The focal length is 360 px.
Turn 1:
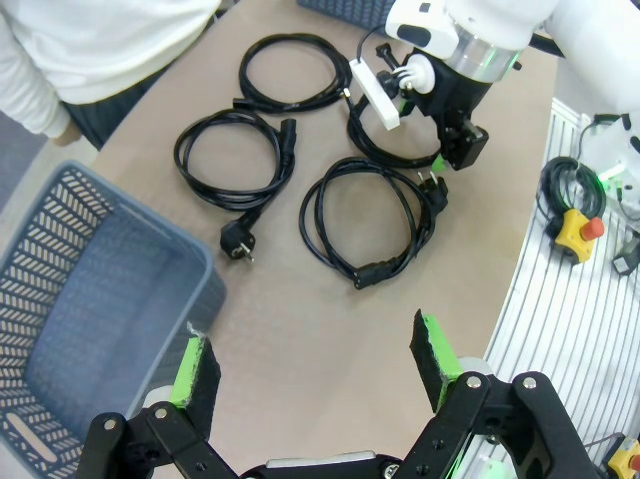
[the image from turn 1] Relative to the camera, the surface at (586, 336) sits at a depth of 567 mm.
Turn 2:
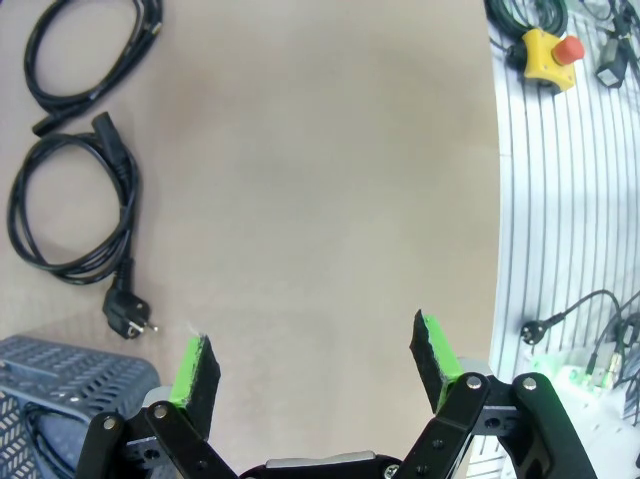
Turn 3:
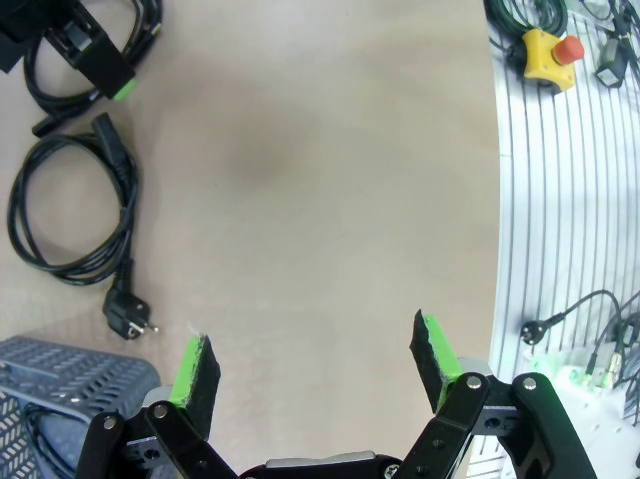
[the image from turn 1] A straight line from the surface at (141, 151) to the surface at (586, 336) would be 845 mm long.
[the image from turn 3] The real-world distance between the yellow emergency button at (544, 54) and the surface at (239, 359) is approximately 541 mm.
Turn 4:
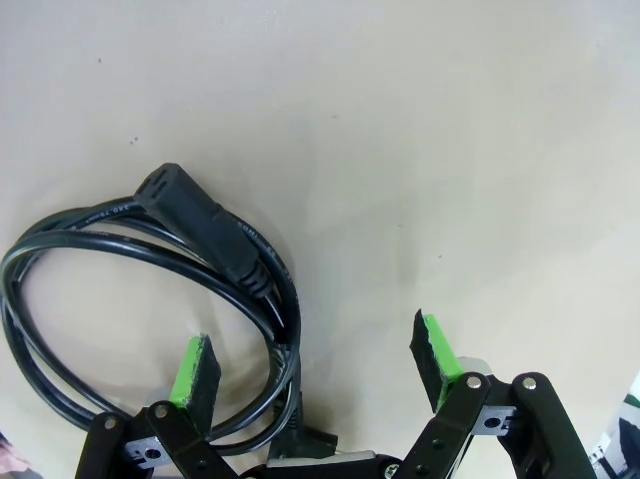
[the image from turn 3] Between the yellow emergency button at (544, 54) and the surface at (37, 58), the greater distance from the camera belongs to the yellow emergency button at (544, 54).
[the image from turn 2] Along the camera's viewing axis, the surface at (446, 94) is 299 mm out.
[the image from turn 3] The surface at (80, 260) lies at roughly 261 mm from the camera.
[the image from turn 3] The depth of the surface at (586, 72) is 454 mm.
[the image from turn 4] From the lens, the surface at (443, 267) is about 161 mm away.
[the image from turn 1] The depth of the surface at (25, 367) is 356 mm.
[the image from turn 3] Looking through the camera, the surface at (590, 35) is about 450 mm away.
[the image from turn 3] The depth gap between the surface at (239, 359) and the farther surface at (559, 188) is 162 mm.
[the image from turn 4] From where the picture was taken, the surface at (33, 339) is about 147 mm away.
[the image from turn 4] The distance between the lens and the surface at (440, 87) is 127 mm.
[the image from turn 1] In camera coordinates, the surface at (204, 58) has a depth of 512 mm.
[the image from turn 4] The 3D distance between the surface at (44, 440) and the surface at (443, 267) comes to 303 mm.
